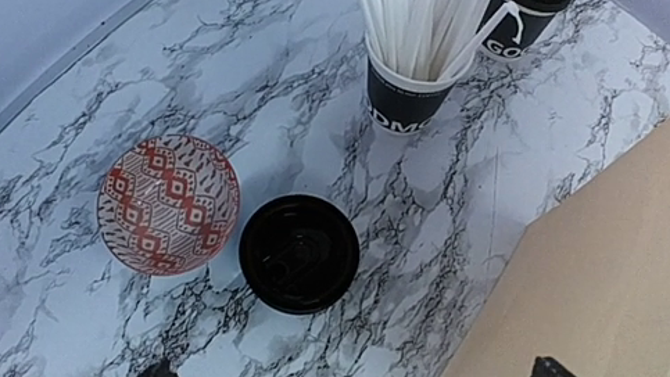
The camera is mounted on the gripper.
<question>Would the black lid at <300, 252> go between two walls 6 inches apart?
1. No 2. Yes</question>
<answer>2</answer>
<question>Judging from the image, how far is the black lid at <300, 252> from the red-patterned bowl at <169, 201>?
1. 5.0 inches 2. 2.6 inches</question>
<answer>1</answer>
